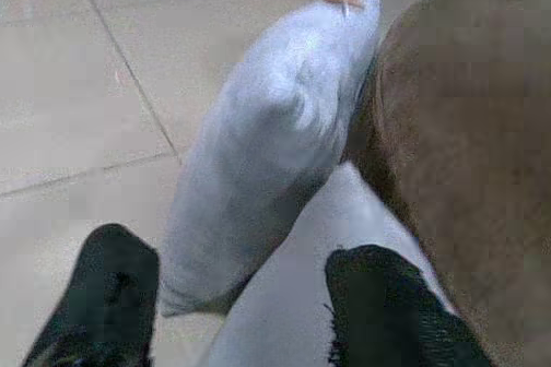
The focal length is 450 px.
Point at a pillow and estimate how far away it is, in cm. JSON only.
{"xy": [268, 148], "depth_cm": 35.2}
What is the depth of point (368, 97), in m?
0.35
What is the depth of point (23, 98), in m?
0.90
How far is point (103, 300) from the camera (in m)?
0.07
